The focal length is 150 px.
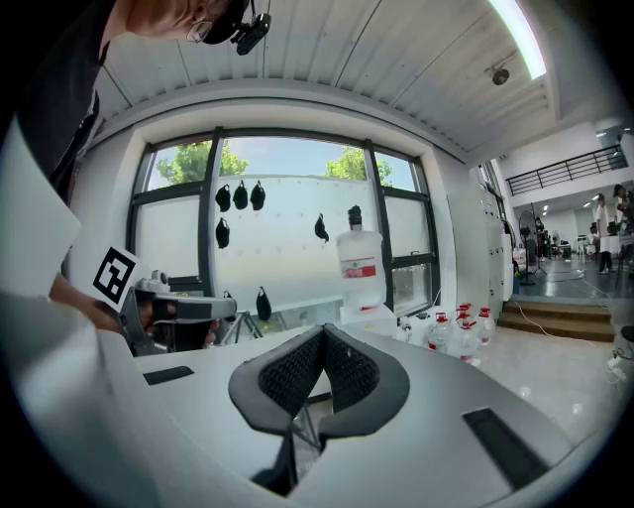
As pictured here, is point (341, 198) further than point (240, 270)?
Yes

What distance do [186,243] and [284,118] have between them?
4.902 ft

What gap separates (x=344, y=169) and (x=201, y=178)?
1444 mm

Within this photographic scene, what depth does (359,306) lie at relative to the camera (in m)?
0.784

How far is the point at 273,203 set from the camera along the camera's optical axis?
1.286m

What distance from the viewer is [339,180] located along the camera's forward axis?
1.483 metres

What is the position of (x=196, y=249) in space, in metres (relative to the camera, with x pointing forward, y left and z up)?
(1.039, 1.064, 0.036)

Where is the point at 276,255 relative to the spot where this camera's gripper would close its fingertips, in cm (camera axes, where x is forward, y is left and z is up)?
(116.3, 39.5, 3.8)

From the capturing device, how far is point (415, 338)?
1.244 m

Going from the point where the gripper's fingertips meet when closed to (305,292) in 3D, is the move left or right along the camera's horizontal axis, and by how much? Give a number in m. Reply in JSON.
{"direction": "left", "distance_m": 0.150}

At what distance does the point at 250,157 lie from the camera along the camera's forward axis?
1242mm

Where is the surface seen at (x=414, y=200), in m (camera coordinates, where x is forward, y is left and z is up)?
(1.731, -1.203, 0.696)

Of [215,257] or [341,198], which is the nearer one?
[215,257]

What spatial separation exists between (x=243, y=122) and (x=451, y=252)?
9.113 ft

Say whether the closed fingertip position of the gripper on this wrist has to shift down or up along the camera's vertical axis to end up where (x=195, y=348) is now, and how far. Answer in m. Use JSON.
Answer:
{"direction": "down", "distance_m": 0.079}

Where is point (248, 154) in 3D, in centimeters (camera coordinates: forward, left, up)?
(123.8, 74.6, 99.1)

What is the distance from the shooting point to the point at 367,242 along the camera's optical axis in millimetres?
785

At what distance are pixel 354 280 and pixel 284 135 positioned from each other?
1.602 m

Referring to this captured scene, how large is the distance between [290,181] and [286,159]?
0.261m

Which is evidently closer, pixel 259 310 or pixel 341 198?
pixel 259 310

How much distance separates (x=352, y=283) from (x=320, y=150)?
146.7cm

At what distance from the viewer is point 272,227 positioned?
4.179 ft

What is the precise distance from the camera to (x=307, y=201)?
1.373m

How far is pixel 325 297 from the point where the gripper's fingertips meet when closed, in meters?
1.303

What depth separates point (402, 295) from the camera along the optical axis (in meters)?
1.656
